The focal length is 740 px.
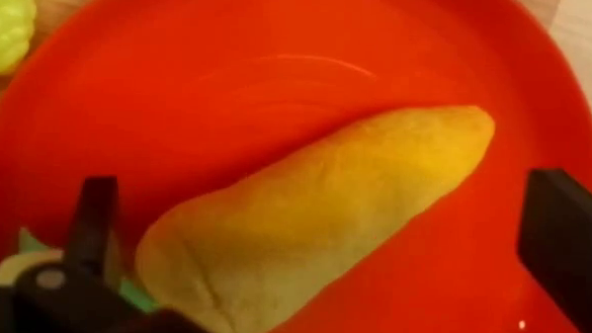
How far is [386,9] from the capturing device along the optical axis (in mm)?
211

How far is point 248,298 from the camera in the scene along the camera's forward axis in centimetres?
19.1

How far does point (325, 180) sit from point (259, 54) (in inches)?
1.55

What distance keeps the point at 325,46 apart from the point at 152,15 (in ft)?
0.164

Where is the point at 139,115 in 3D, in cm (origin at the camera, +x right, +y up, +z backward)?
(-4.3, 1.4, -19.9)

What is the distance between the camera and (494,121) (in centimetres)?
22.6

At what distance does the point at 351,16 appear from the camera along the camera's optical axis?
0.687ft

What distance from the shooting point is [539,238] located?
0.164 m

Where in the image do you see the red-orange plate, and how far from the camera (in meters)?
(259, 5), 0.201 meters

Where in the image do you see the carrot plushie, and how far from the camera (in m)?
(309, 223), 0.195 m

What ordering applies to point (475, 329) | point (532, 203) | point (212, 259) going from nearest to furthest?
point (532, 203)
point (212, 259)
point (475, 329)

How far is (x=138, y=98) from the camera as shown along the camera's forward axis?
197mm

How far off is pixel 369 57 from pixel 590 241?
0.089m

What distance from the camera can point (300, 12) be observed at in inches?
8.06

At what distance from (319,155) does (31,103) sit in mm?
77

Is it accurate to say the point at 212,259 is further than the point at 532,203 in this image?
Yes

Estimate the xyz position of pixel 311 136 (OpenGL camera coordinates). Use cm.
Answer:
(0.4, 0.9, -21.6)

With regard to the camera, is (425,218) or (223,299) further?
(425,218)

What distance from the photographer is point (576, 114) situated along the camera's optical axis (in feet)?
0.721
